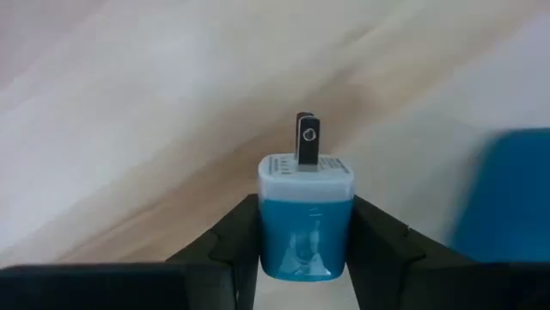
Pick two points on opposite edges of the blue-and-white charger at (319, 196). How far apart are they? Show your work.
Physical size ≈ 2.8 cm
Edges: (259, 196), (353, 196)
Apparent size = 353 - 259 = 94 px
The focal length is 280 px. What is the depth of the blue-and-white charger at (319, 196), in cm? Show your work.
Depth = focal length × physical size / apparent size = 280 × 2.8 / 94 = 8.3 cm
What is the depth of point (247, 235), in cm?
7.4
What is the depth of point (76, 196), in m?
0.114
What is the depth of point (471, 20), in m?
0.131
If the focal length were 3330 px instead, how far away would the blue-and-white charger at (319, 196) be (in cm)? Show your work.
Depth = focal length × physical size / apparent size = 3330 × 2.8 / 94 = 99.2 cm
